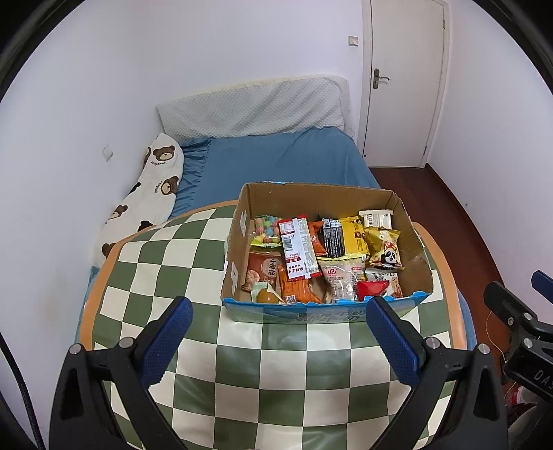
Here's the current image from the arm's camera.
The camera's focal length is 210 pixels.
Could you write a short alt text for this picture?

Robot arms face a checkered table holding an open carton of colourful packets, with a bed behind it.

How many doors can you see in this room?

One door

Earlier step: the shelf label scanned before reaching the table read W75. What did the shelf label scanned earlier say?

The shelf label read W75.

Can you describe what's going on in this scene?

Dark robot arms with blue parts reach in over a table covered with a green and cream checkered cloth. An open container full of assorted packets sits on the table. Behind it are a bed with blue bedding, pale walls and a closed door.

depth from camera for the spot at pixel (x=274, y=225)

0.442 meters

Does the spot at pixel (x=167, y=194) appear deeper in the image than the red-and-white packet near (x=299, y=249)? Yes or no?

yes

